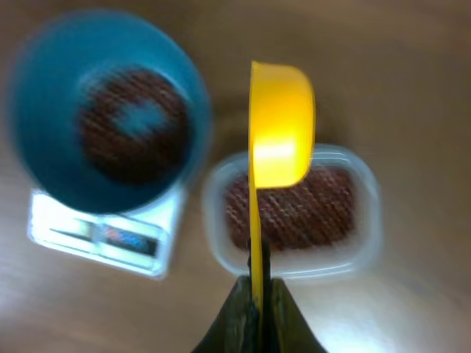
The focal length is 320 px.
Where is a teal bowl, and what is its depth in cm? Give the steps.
Pixel: (96, 42)
Edge pixels: (23, 163), (187, 55)
Apparent span = √((187 − 23)² + (163 − 55)²) = 196 px
True span ≈ 16.9 cm
Distance from the camera = focal length × true span ÷ apparent span = 320 × 16.9 ÷ 196 = 27.6 cm
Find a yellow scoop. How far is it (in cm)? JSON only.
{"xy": [282, 94], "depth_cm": 13.9}
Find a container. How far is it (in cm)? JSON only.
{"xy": [342, 258], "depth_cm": 31.2}
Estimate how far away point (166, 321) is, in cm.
38.2
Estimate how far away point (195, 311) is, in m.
0.380
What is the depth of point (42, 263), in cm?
37.8
